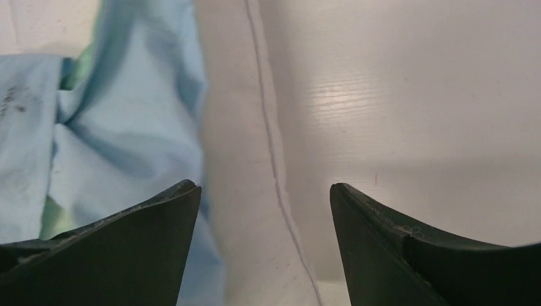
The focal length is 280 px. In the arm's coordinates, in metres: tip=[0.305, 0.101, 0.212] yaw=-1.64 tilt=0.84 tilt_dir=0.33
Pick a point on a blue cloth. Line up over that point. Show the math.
Blue cloth: pixel (100, 146)
Spot straight below the gripper: (333, 149)
Gap right in the picture ≈ -0.132 m
Gap up in the picture ≈ 0.015 m
Picture right, in the arm's axes = (cos(yaw), sin(yaw)) = (cos(-1.64), sin(-1.64)) = (-0.069, -0.998)
Picture up, in the arm's axes = (-sin(yaw), cos(yaw)) = (0.998, -0.069)
Move = gap right · picture right + gap up · picture up = -0.132 · (-0.069, -0.998) + 0.015 · (0.998, -0.069) = (0.024, 0.131) m
Target = tip + move = (0.305, 0.101) + (0.024, 0.131) = (0.329, 0.232) m
Distance to move = √(0.024² + 0.131²) = 0.133 m
Lined up before the move (within 0.02 m)? 0.133 ≥ 0.02, so no
